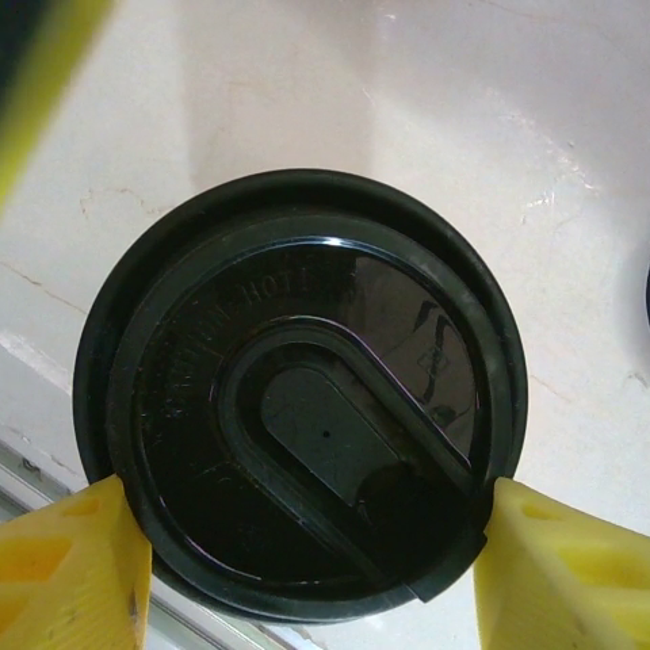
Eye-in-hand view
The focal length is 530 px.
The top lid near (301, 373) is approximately 8.2 cm in width.
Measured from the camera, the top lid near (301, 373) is 9.1 cm away.
